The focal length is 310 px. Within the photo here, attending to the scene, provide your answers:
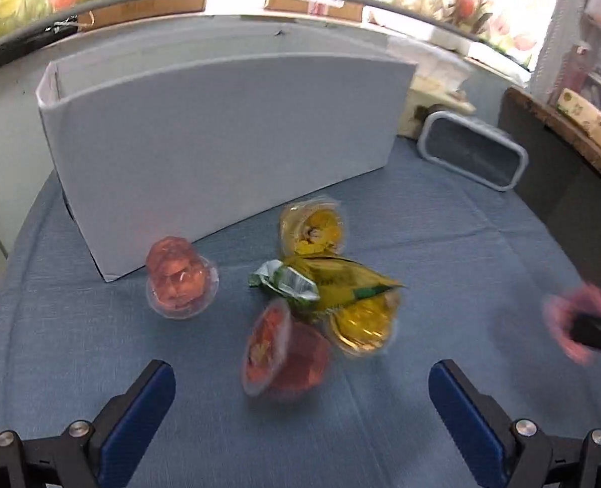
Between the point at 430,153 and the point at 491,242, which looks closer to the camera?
the point at 491,242

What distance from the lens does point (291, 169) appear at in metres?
0.224

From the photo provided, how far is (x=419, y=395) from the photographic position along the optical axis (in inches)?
5.82

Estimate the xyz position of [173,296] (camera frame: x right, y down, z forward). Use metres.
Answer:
(-0.071, 0.028, 0.159)

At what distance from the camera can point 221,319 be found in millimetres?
167

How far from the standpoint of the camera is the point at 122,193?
143 mm

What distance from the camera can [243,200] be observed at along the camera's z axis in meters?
0.212

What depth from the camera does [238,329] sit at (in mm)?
165

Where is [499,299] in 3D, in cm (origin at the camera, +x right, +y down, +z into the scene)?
(15.9, 4.1, 20.7)

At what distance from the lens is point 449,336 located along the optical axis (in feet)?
0.584

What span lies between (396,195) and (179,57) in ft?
0.907

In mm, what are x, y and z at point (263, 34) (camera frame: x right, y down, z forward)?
(-46, -266, 322)

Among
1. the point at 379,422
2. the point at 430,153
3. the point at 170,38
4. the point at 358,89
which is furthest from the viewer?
the point at 430,153

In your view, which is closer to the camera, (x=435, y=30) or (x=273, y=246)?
(x=273, y=246)

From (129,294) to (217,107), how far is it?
12.1cm

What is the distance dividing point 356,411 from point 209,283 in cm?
11.2

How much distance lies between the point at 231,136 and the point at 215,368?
12.9 centimetres

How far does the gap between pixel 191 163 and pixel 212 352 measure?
0.344 ft

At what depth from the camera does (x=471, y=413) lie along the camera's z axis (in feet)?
0.230

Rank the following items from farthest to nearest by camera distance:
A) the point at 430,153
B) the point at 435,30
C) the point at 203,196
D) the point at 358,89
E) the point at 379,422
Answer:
the point at 435,30, the point at 430,153, the point at 358,89, the point at 203,196, the point at 379,422

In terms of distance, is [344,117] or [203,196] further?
[344,117]

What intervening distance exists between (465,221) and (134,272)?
0.945 ft

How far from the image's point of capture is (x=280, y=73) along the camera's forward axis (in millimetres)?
161
